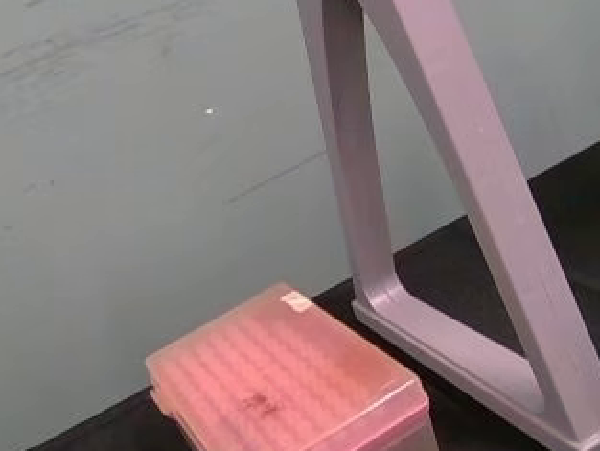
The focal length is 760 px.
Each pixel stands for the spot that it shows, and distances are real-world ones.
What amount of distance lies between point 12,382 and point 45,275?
11.1 cm

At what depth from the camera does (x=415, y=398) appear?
0.903 feet

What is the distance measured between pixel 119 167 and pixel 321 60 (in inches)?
15.38

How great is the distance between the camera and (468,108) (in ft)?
0.872

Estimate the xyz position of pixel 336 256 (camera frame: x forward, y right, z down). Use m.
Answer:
(0.792, 0.035, 0.031)

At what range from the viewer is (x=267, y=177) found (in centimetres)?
74.3

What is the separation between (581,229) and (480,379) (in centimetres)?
13.2

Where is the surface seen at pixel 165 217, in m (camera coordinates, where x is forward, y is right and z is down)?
(0.711, -0.127, -0.007)

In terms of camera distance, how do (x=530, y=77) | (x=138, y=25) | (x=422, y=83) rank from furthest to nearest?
(x=530, y=77), (x=138, y=25), (x=422, y=83)

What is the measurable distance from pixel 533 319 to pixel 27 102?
1.620 feet

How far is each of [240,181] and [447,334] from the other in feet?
1.351

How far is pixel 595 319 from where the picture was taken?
1.151 ft

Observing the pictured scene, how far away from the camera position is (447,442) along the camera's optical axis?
1.051ft

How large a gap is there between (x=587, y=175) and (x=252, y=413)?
265 millimetres

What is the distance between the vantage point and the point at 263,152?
73.4cm

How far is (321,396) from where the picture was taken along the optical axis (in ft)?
0.936

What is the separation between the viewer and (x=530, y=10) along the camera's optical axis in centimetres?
81.7

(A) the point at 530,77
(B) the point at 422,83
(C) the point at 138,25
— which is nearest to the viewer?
(B) the point at 422,83

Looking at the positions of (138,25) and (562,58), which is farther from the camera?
(562,58)

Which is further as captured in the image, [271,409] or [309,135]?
[309,135]

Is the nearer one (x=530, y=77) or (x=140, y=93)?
(x=140, y=93)

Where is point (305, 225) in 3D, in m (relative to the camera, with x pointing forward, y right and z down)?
(0.774, 0.004, 0.000)

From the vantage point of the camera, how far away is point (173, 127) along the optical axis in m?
0.691
